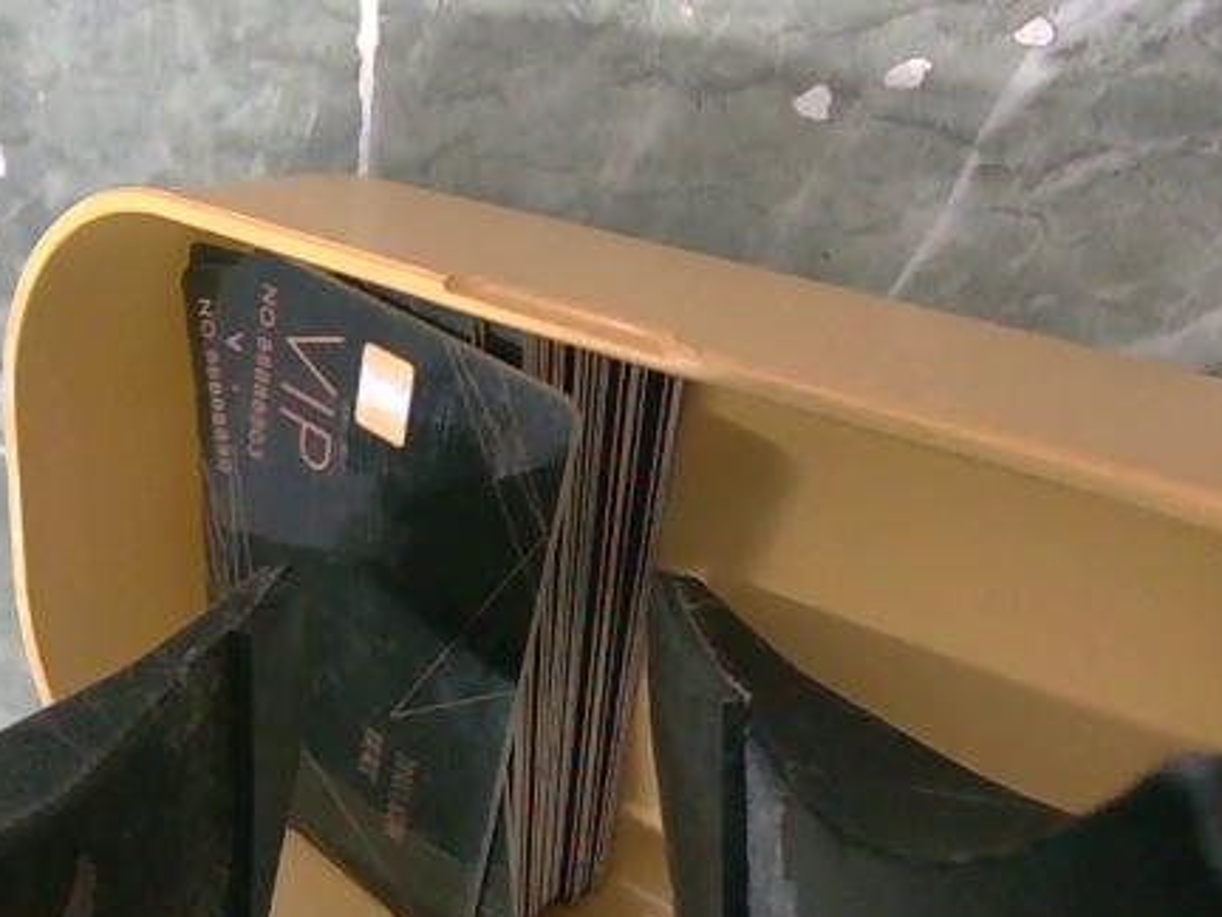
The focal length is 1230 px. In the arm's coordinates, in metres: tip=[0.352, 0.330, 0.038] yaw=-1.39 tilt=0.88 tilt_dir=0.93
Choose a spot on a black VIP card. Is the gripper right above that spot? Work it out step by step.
Black VIP card: at (383, 440)
Going straight down, the gripper lands at: (478, 601)
Gap right in the picture ≈ -0.013 m
Gap up in the picture ≈ 0.019 m
Picture right, in the arm's axes = (cos(yaw), sin(yaw)) = (cos(-1.39), sin(-1.39)) = (0.180, -0.984)
Picture up, in the arm's axes = (-sin(yaw), cos(yaw)) = (0.984, 0.180)
Move = gap right × picture right + gap up × picture up = -0.013 × (0.180, -0.984) + 0.019 × (0.984, 0.180) = (0.016, 0.016) m
Goal = tip + move = (0.352, 0.330) + (0.016, 0.016) = (0.368, 0.346) m
Distance to move = √(0.016² + 0.016²) = 0.023 m
Lined up (within 0.02 m)? 0.023 ≥ 0.02, so no
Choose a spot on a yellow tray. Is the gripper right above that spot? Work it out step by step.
Yellow tray: at (1115, 564)
Going straight down, the gripper lands at: (478, 601)
Gap right in the picture ≈ 0.064 m
Gap up in the picture ≈ 0.012 m
Picture right, in the arm's axes = (cos(yaw), sin(yaw)) = (cos(-1.39), sin(-1.39)) = (0.180, -0.984)
Picture up, in the arm's axes = (-sin(yaw), cos(yaw)) = (0.984, 0.180)
Move = gap right × picture right + gap up × picture up = 0.064 × (0.180, -0.984) + 0.012 × (0.984, 0.180) = (0.023, -0.061) m
Goal = tip + move = (0.352, 0.330) + (0.023, -0.061) = (0.375, 0.269) m
Distance to move = √(0.023² + (-0.061)²) = 0.065 m
Lined up (within 0.02 m)? 0.065 ≥ 0.02, so no
